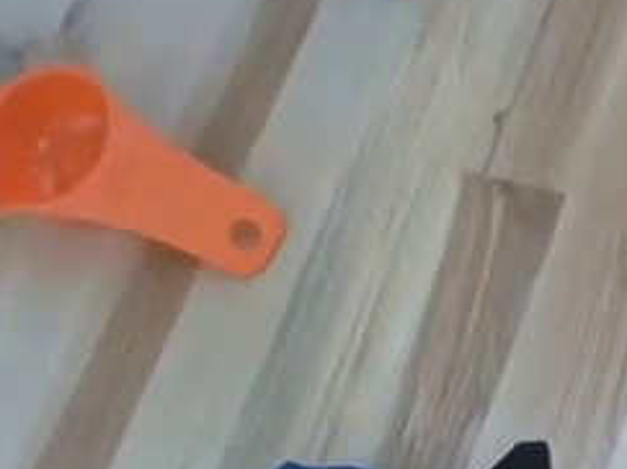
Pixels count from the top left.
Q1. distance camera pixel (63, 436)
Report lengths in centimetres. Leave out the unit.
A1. 34.3

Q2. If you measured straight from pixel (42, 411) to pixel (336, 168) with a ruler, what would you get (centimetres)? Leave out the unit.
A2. 14.9

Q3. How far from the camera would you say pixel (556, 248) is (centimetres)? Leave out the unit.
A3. 27.4

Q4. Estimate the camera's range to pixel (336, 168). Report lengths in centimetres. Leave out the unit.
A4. 33.1

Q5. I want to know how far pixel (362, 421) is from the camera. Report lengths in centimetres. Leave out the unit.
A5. 28.3

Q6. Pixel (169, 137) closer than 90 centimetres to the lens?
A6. yep

